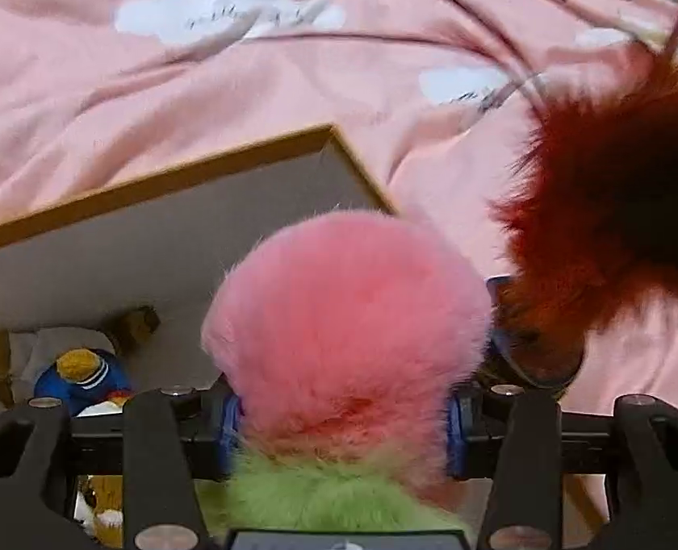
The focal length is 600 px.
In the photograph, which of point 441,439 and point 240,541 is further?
point 441,439

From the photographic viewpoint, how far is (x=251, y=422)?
0.386 ft

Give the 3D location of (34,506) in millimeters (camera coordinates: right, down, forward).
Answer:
(-37, 29, 64)

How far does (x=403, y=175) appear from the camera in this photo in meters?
0.378

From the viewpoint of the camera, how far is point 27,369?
22.3 centimetres

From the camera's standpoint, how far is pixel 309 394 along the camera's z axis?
0.388 feet

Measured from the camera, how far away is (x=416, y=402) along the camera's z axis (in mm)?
120

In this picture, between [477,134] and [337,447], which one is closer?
[337,447]

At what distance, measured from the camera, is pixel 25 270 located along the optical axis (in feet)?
0.673

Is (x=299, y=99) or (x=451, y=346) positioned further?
(x=299, y=99)

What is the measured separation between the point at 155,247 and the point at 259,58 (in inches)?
9.92

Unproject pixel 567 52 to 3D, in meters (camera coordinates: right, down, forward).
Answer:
(0.256, -0.244, 0.607)

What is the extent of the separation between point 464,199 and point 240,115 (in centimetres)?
16.9

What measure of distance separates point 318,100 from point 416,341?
0.343 meters

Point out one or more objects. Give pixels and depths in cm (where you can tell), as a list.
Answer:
- blue plush (85, 370): 20.6 cm
- dark red feathers (647, 193)
- fluffy pink pom-pom (347, 322): 11.6 cm

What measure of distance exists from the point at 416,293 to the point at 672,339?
0.741ft

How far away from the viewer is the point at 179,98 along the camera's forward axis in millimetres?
387

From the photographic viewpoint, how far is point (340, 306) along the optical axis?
11.6cm
